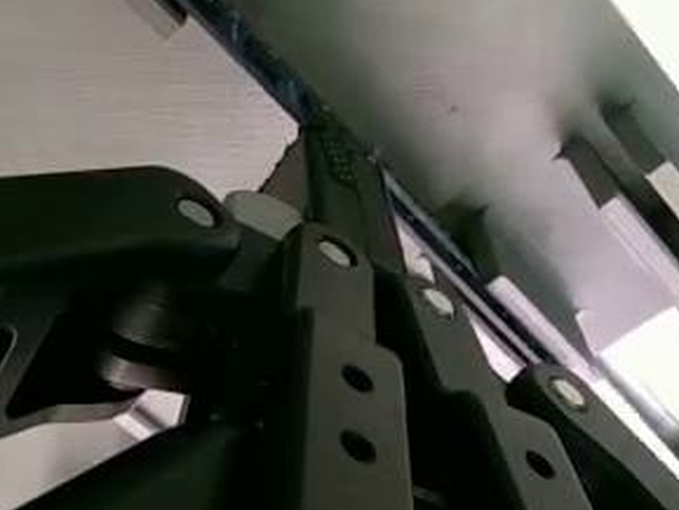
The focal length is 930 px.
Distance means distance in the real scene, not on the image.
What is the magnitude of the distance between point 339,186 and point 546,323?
0.061m

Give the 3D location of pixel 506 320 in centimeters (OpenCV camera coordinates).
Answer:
(3.2, 1.3, 18.6)

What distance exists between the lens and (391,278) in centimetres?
13.0

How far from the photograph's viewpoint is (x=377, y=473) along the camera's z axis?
0.084m

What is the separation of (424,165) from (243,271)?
84 mm

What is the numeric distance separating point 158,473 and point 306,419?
0.047 ft

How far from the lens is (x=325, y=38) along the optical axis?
180 millimetres

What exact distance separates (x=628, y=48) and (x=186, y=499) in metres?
0.139

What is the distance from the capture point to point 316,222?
135mm

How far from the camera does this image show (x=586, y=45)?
183mm

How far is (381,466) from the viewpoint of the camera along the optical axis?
85 mm

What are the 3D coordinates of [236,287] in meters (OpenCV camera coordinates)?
(-0.013, 0.004, 0.114)

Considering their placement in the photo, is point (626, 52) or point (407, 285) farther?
point (626, 52)

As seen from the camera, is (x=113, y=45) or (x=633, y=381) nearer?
(x=113, y=45)

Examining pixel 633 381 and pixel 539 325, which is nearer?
pixel 539 325

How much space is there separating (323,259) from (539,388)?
0.033 m

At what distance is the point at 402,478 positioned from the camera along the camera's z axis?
8.6 centimetres

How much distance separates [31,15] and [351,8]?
0.201 feet

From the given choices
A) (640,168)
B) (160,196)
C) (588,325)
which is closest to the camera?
(160,196)

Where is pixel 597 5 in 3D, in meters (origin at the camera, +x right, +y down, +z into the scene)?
(0.048, -0.047, 0.179)

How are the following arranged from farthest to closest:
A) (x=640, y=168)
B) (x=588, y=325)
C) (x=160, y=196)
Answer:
1. (x=588, y=325)
2. (x=640, y=168)
3. (x=160, y=196)

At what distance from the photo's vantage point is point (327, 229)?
0.127 m

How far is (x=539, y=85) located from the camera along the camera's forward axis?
0.186 metres
